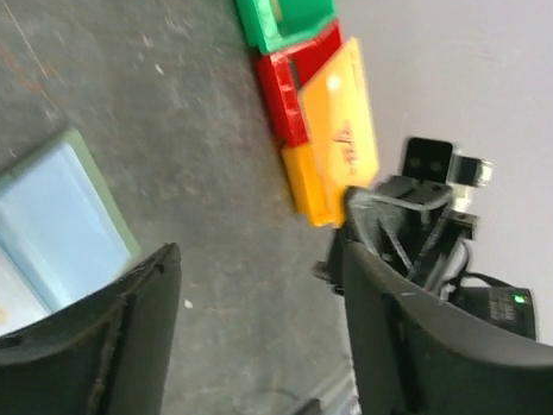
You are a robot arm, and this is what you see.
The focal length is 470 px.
| camera range to the spot at pixel (517, 277) | 30 inches |
| range to the spot at pixel (212, 109) | 19 inches |
| sensor-to-spot at pixel (374, 287) distance | 4 inches |
| estimated depth of the spot at pixel (100, 414) | 3 inches |
| distance from camera to the spot at pixel (501, 217) | 30 inches |
